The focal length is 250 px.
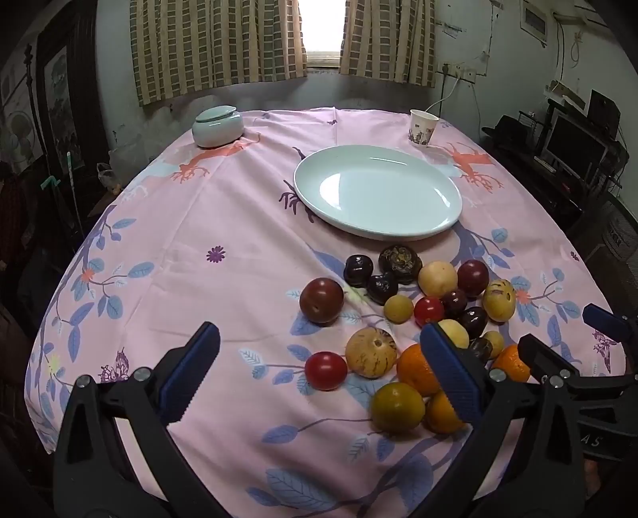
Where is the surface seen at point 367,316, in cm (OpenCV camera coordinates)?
(4.4, 5.9, 21.8)

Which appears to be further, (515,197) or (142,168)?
(142,168)

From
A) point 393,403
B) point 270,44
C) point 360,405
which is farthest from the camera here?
point 270,44

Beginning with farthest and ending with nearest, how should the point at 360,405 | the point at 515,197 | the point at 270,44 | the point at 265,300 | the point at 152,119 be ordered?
the point at 152,119
the point at 270,44
the point at 515,197
the point at 265,300
the point at 360,405

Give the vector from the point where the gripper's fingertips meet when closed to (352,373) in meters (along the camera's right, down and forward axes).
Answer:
(0.028, 0.066, 0.056)

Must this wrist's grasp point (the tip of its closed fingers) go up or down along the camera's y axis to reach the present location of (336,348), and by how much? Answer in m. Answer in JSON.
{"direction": "down", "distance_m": 0.049}

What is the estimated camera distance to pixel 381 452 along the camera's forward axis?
0.425 ft

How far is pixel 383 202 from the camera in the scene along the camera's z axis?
350 mm

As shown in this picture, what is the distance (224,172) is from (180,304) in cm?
28.7

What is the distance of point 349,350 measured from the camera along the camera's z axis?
0.179 metres

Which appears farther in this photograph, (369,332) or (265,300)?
(265,300)

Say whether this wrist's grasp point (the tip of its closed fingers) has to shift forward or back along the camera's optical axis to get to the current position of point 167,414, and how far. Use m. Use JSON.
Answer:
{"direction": "back", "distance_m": 0.075}

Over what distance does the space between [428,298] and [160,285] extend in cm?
29.5

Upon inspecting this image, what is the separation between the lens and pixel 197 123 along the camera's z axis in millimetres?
492

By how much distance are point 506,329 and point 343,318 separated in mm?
188

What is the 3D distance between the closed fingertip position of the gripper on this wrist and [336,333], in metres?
0.095

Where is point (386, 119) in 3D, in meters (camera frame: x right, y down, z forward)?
(0.209, -0.411, 0.653)

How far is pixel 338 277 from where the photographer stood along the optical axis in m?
0.246

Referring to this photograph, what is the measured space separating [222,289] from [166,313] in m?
0.071

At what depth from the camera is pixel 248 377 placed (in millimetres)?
182

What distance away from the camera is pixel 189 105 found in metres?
1.017

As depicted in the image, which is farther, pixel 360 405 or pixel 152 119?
pixel 152 119

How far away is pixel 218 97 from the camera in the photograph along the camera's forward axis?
1016 mm

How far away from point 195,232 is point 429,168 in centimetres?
39.7

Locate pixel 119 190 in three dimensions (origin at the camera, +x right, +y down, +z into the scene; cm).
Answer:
(-102.7, -32.3, 91.7)

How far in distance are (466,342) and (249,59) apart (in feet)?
3.796

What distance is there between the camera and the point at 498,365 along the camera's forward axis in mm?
156
